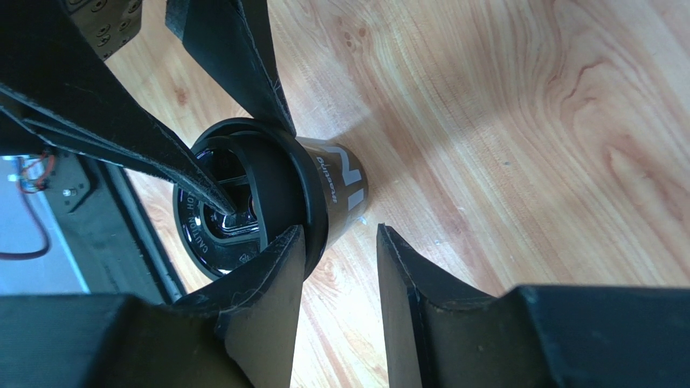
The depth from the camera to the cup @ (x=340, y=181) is 7.6 inches.
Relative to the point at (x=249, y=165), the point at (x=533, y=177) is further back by 2.1 inches.
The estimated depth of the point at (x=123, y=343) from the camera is 1.3 inches.
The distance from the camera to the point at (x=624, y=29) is 6.7 inches.
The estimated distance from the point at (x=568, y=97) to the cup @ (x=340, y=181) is 5.1 inches.
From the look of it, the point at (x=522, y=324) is 1.4 inches from the camera.
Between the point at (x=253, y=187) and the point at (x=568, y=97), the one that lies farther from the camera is the point at (x=568, y=97).
